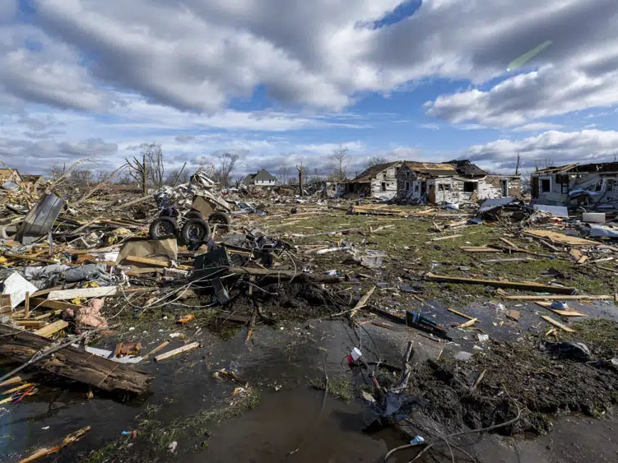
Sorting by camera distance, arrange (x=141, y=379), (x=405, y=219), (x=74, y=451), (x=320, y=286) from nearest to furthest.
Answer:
(x=74, y=451) < (x=141, y=379) < (x=320, y=286) < (x=405, y=219)

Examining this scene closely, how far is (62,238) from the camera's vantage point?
10743 millimetres

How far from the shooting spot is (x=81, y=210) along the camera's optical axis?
13904 mm

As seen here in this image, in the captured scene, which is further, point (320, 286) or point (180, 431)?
point (320, 286)

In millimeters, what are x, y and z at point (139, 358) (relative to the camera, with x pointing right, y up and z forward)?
(-2234, -1679, 4665)

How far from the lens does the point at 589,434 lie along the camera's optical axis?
3065 mm

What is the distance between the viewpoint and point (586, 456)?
2.82 meters

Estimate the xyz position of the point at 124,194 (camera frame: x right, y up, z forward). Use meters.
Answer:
(-15.66, 3.16, 30.12)

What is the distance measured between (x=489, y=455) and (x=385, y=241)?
10398 millimetres

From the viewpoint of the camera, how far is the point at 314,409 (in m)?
3.60

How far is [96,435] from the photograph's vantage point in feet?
10.7

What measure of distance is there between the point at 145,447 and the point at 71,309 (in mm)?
3618

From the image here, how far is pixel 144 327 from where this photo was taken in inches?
221

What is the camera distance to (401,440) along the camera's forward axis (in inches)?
123

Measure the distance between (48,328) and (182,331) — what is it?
1815 mm

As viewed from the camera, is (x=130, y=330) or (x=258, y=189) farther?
(x=258, y=189)

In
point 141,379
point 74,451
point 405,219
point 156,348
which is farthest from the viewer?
point 405,219

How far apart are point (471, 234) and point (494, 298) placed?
329 inches

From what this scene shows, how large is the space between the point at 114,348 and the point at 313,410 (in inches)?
122

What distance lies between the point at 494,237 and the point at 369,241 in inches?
204

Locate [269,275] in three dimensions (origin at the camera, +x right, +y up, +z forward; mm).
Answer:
(-736, -829, 6581)

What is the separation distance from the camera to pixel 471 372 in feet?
13.3

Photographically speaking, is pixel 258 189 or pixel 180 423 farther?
pixel 258 189
